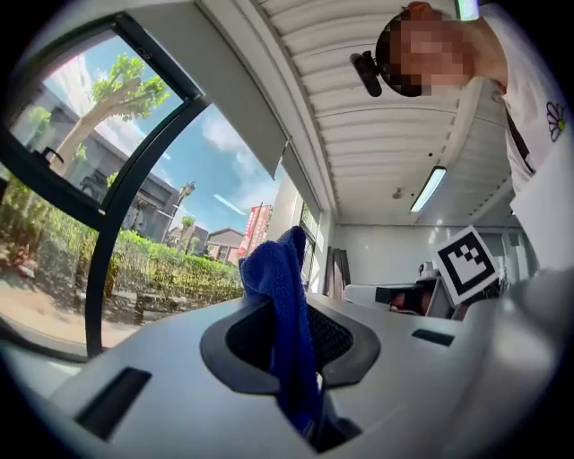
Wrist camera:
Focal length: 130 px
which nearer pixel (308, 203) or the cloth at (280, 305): the cloth at (280, 305)
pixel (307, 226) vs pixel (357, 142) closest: pixel (357, 142)
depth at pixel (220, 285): 0.9 m
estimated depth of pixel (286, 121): 1.3 m
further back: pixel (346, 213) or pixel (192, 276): pixel (346, 213)
